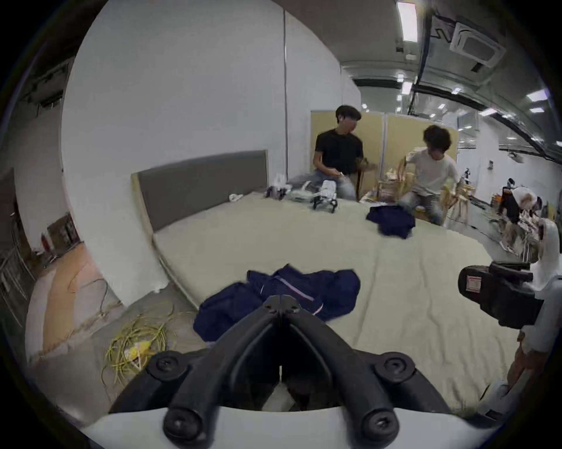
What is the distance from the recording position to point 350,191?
1.329 meters

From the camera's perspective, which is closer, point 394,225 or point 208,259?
point 208,259

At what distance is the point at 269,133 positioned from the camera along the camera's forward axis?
1.532m

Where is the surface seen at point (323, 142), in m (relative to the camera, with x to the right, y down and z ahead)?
(0.403, -0.787, 1.427)

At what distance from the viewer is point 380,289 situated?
0.459 m

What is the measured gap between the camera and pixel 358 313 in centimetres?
39.2

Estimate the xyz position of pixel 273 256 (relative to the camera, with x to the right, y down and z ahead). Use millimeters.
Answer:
(-31, 124, 653)

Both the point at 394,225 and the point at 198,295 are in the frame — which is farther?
the point at 394,225

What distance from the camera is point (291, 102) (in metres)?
1.652

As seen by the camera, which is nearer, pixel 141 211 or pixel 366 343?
pixel 366 343

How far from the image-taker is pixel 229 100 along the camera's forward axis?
3.408ft

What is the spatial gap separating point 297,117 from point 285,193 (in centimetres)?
124.0

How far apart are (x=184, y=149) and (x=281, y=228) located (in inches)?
32.41

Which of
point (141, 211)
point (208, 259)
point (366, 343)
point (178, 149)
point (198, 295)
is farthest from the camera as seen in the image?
point (178, 149)

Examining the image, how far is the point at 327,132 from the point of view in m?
1.409

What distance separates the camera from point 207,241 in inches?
30.04

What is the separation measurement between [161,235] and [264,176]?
3.511ft

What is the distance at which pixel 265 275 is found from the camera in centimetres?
51.6

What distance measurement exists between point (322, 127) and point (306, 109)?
0.342 m

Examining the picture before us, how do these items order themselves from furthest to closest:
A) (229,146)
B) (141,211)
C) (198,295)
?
1. (229,146)
2. (141,211)
3. (198,295)

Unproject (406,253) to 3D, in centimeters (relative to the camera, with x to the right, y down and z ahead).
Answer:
(57.5, 12.7, 61.4)

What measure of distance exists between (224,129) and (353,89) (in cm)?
478.3

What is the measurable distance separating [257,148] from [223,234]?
1.000 m
